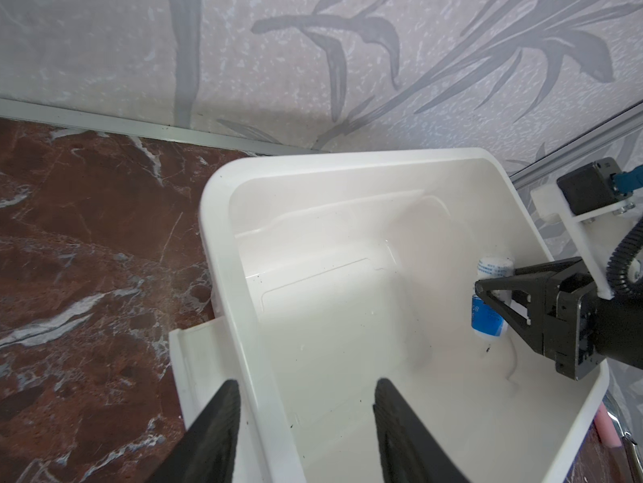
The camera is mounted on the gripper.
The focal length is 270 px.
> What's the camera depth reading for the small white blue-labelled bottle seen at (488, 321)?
The camera is 11.9 in from the small white blue-labelled bottle seen at (488, 321).
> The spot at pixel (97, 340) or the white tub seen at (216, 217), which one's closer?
Going with the white tub seen at (216, 217).
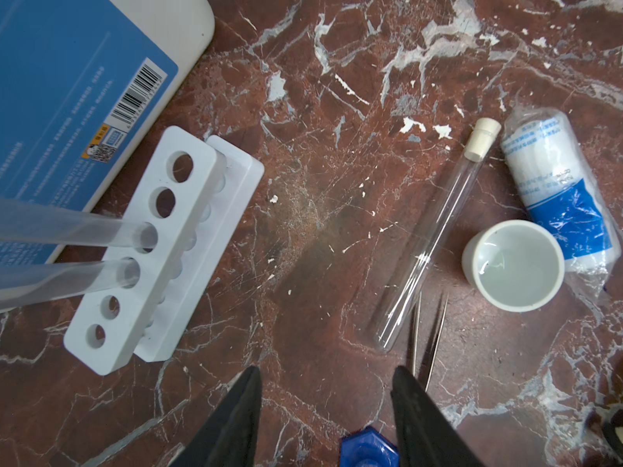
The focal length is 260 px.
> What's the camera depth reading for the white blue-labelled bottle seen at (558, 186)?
The camera is 5.4 in from the white blue-labelled bottle seen at (558, 186).
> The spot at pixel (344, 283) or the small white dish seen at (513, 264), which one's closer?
Going with the small white dish seen at (513, 264).
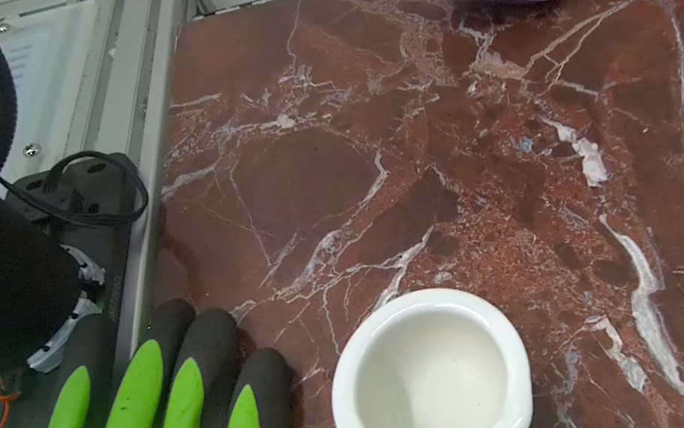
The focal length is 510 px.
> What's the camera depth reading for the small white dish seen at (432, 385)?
The camera is 8.0 in from the small white dish seen at (432, 385).
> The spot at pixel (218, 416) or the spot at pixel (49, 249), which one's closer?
Going with the spot at pixel (218, 416).
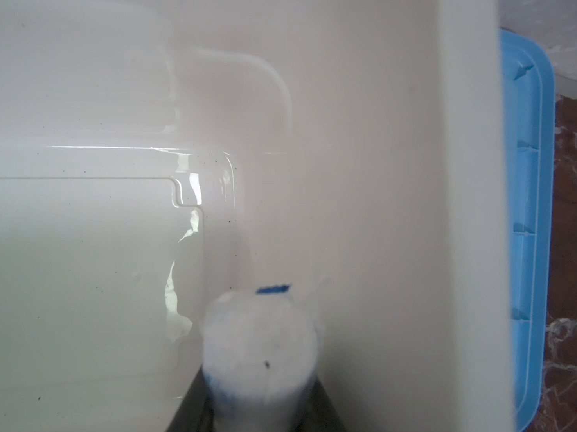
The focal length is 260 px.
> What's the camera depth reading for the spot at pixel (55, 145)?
The camera is 6.3 in from the spot at pixel (55, 145).
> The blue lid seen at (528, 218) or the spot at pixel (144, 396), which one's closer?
Going with the spot at pixel (144, 396).
